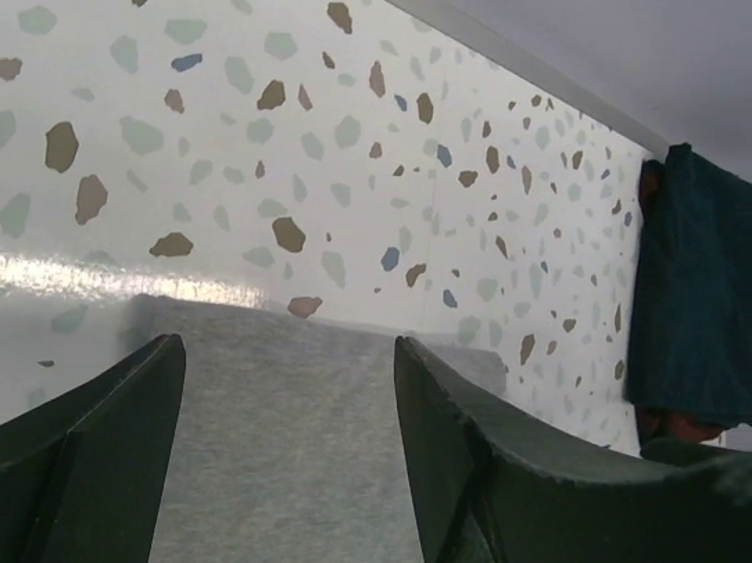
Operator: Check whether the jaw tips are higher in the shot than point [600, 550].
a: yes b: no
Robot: a
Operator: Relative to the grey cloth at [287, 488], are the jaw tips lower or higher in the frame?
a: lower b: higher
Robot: b
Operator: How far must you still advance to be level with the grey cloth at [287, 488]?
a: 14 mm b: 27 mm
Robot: a
